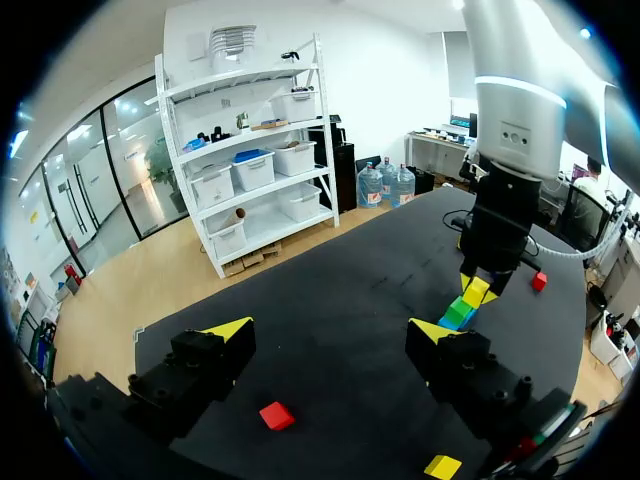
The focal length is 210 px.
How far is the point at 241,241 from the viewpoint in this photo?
148.2 cm

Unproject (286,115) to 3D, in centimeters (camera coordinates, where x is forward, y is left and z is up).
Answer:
(124.3, 29.9, 89.4)

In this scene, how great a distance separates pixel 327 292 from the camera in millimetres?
390

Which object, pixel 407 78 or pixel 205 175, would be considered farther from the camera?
pixel 407 78

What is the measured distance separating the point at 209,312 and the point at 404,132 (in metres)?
3.118

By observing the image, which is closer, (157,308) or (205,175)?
(205,175)

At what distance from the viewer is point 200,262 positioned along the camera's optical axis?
1.689 metres

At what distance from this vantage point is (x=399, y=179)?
1929 mm

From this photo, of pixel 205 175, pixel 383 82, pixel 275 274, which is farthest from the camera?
pixel 383 82

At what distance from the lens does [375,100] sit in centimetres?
215.1

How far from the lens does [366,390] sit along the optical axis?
0.234 m

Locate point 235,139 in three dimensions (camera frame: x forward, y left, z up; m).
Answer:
(1.157, 0.616, 0.687)

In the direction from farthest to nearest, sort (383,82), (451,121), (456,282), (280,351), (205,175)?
(451,121) > (383,82) > (205,175) > (456,282) > (280,351)

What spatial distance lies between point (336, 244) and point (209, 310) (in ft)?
1.075

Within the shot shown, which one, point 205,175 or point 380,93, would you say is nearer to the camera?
point 205,175

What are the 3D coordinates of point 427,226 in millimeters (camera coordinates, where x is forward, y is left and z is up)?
(544, -274, 50)

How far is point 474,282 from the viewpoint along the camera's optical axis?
255 mm

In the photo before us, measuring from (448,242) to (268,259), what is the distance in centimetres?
141.9

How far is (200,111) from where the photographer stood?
118.3cm

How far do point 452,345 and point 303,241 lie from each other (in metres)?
1.765

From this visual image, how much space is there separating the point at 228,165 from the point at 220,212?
16.64 inches

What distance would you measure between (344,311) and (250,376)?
7.58 inches

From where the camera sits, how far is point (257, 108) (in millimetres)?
1437
